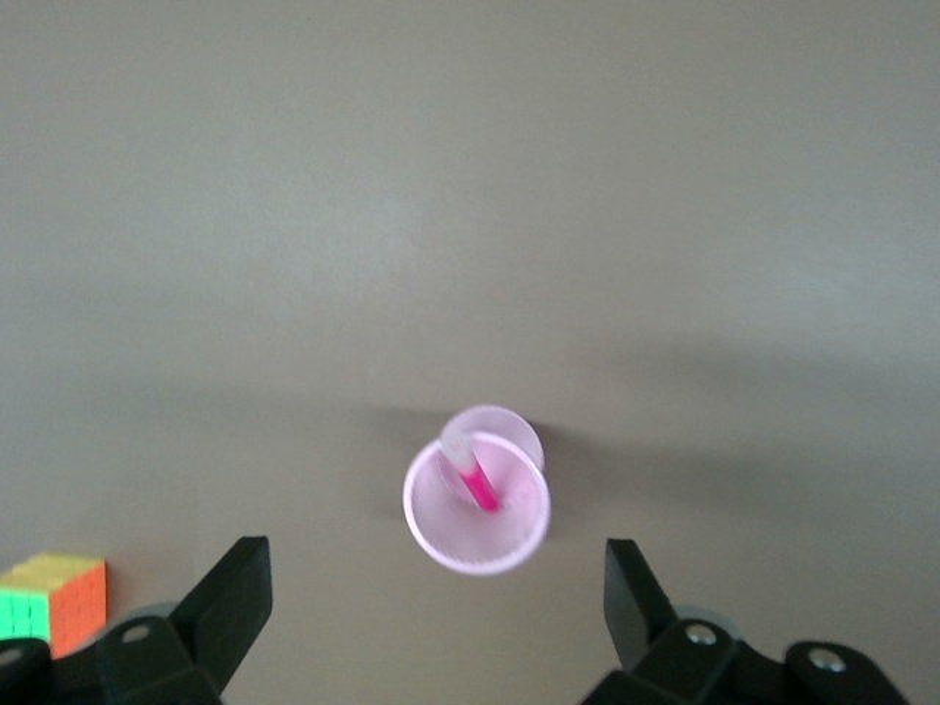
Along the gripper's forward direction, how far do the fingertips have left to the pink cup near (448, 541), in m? About 0.209 m, forward only.
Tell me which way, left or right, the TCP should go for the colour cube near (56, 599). The answer is left.
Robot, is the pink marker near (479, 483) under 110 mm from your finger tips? no
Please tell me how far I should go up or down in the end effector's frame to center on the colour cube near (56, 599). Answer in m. It's 0.154 m down in the gripper's frame.
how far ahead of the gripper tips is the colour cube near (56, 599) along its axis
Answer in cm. It's 27.2 cm.
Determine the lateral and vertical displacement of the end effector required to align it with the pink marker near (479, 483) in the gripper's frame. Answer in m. Shift 0.014 m right and 0.043 m down.
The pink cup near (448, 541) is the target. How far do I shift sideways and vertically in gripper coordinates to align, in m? It's 0.007 m left and 0.078 m down.
